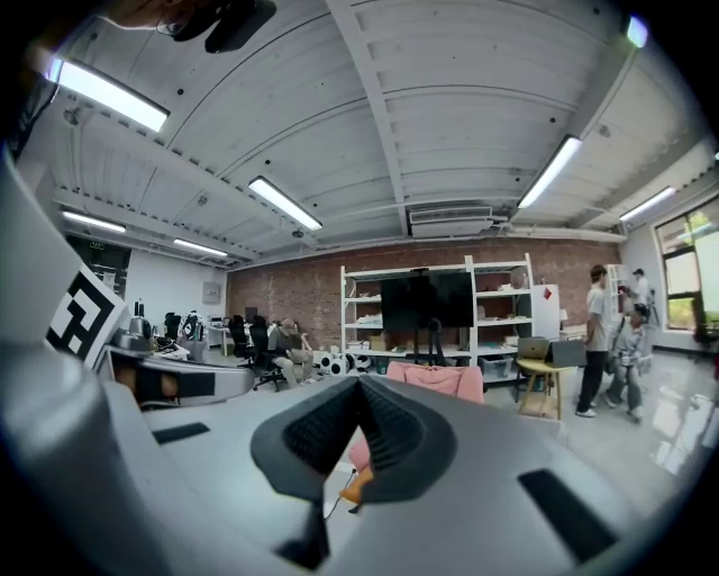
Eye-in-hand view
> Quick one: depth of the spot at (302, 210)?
190.1 centimetres
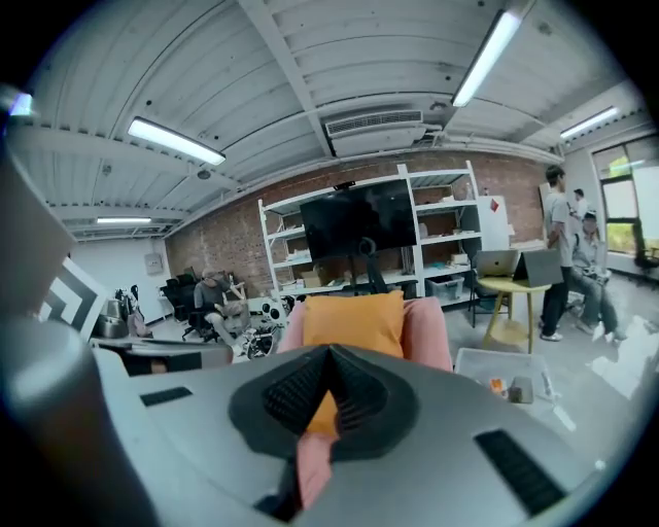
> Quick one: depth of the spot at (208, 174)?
159.8 centimetres
